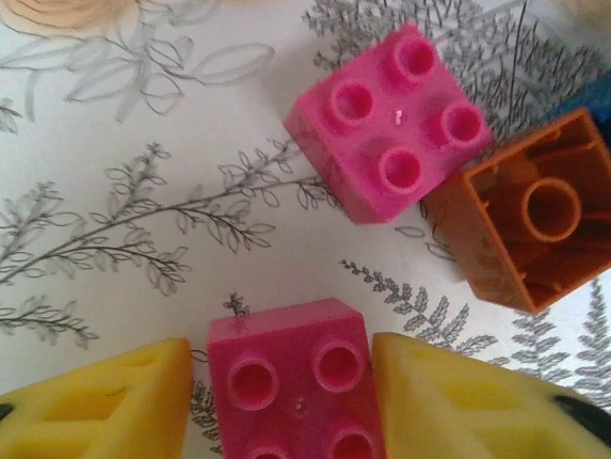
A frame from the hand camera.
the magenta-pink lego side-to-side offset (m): right 0.003
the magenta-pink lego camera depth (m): 0.078
